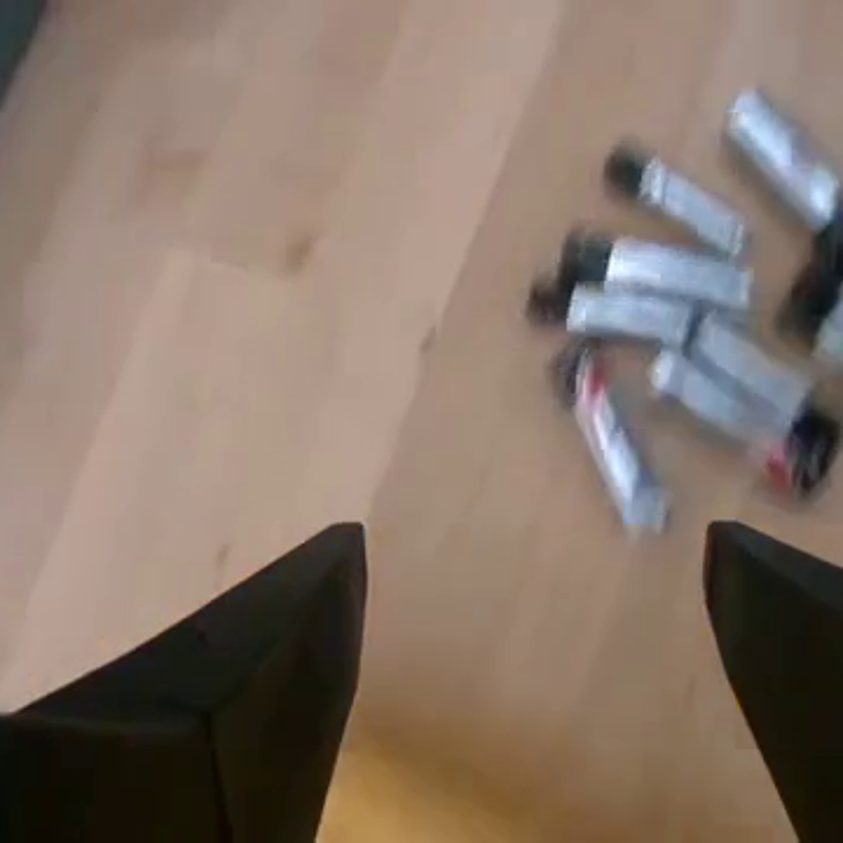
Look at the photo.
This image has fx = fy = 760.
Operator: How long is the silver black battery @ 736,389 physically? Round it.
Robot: about 4 centimetres
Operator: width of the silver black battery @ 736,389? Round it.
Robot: about 2 centimetres
